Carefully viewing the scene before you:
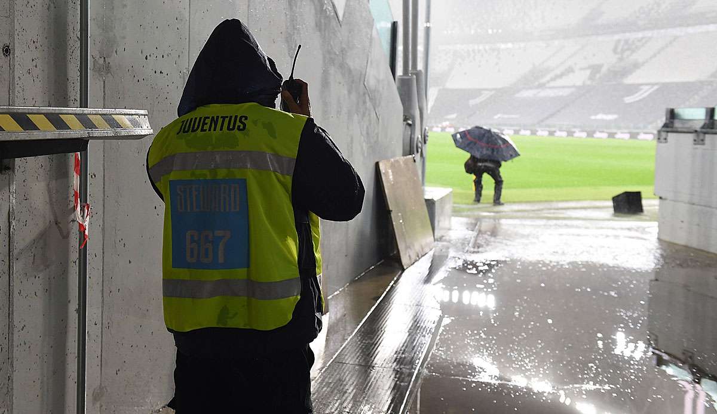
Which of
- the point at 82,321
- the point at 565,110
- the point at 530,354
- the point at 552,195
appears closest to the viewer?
the point at 82,321

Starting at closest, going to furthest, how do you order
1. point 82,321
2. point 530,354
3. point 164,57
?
point 82,321
point 164,57
point 530,354

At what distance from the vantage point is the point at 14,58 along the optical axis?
227cm

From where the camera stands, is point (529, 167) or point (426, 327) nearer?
point (426, 327)

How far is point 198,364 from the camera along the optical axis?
2109 millimetres

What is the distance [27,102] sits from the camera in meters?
2.34

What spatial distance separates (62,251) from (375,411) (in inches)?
69.1

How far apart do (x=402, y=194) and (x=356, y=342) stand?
10.8 ft

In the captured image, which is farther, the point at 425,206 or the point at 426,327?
the point at 425,206

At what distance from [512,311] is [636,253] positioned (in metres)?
3.50

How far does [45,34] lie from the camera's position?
2414 mm

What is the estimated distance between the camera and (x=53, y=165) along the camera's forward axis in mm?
2496

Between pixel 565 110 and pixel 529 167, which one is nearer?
pixel 529 167

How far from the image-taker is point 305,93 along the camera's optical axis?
2322mm

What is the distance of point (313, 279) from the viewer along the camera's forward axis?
217cm

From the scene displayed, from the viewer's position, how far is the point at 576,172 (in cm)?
2255

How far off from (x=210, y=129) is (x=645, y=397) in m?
2.94

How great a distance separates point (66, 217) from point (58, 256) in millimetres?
152

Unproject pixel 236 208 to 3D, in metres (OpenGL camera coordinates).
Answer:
(-0.36, 0.00, -2.02)

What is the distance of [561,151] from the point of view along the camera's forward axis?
29625 millimetres

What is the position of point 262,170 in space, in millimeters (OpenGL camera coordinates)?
(-283, 107, -2000)

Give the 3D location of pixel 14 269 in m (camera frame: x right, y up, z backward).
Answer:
(-1.17, -0.21, -2.31)

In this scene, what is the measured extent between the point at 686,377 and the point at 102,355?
10.9 feet
